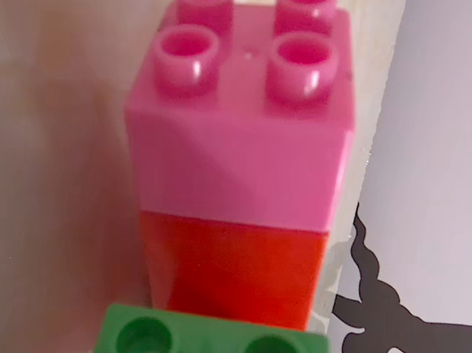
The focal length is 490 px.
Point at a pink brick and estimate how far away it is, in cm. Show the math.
Position in the image: (241, 99)
Opposite edges: (133, 86), (352, 111)
Apparent span = sqrt((352 - 133)**2 + (111 - 86)**2) = 220 px
Actual span ~ 3.1 cm
Distance = focal length * actual span / apparent span = 490 * 3.1 / 220 = 6.9 cm
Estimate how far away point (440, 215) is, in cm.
56.7
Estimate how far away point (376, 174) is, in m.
0.59
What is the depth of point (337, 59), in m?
0.07
